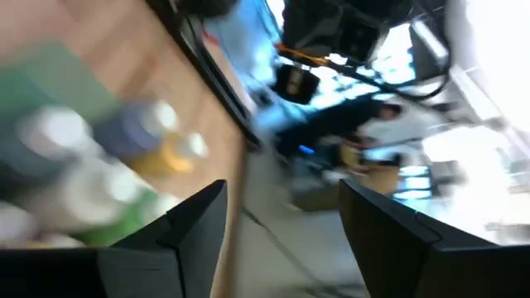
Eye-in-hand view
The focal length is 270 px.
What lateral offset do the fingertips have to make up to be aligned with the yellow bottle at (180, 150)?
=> left 0.101 m
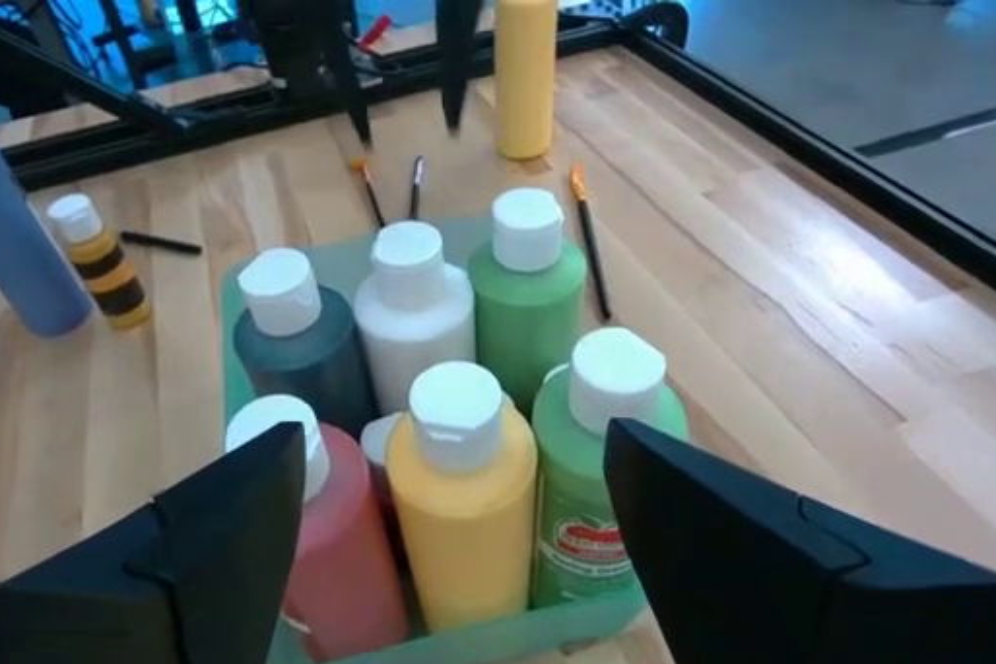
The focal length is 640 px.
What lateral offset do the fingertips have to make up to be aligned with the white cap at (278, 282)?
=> left 0.059 m
